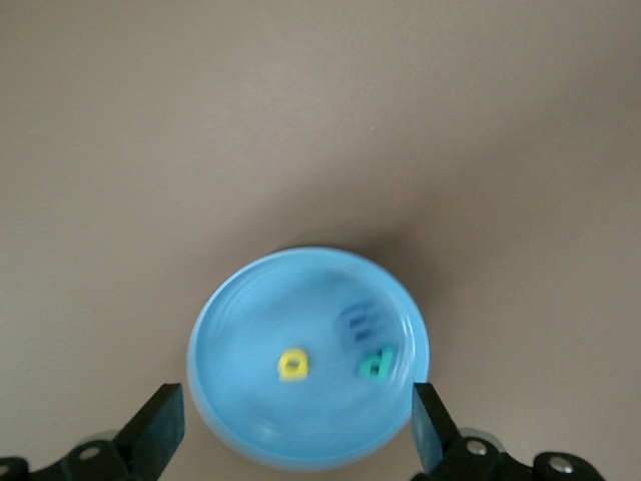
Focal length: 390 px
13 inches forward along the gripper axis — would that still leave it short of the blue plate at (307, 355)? Nope.
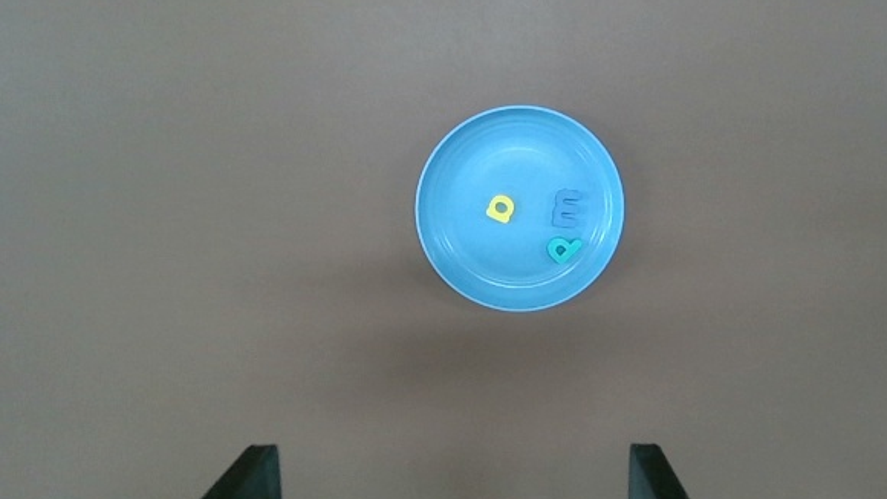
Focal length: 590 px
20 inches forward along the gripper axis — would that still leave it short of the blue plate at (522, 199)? Nope.
